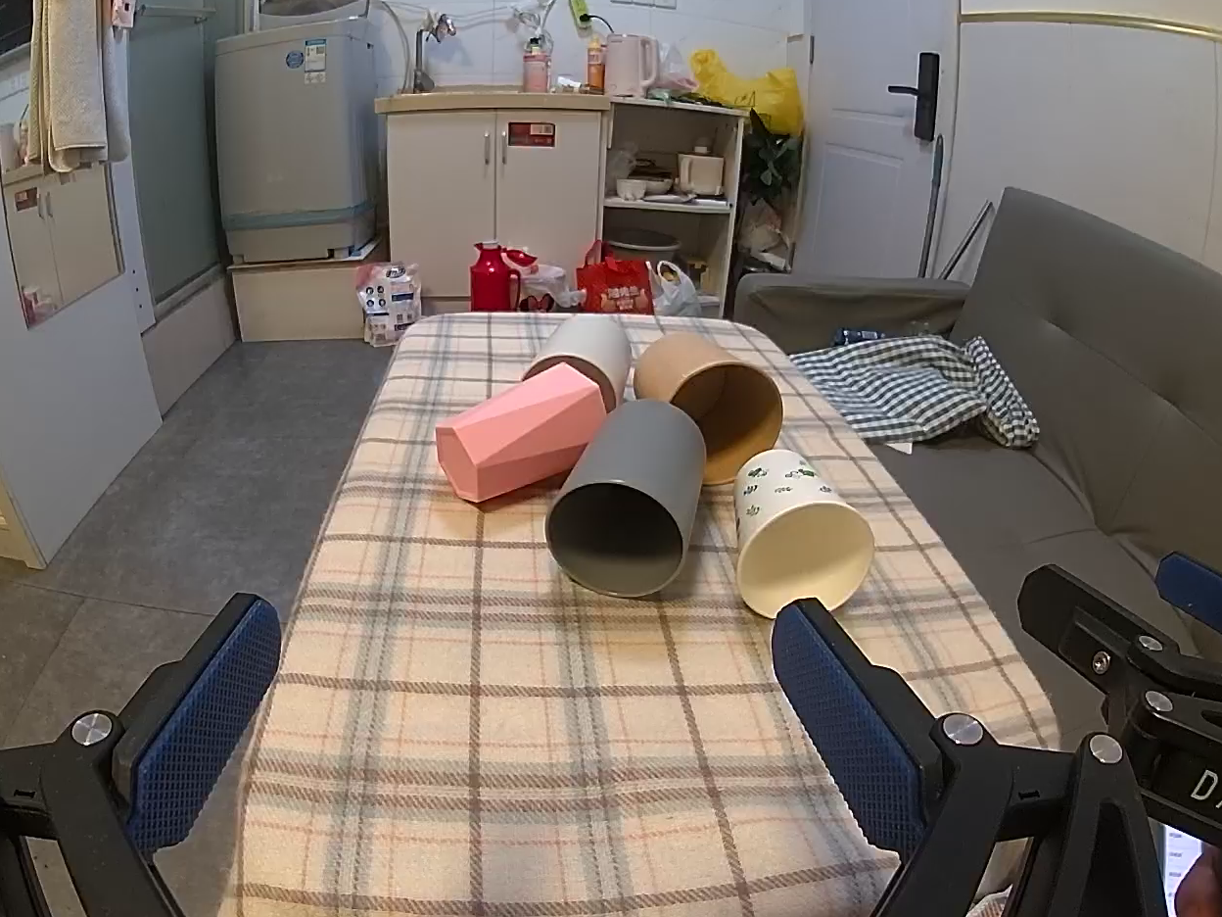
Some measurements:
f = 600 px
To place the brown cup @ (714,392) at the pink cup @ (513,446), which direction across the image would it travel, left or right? left
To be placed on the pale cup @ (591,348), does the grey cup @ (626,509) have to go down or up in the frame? up
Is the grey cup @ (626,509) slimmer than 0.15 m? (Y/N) Y
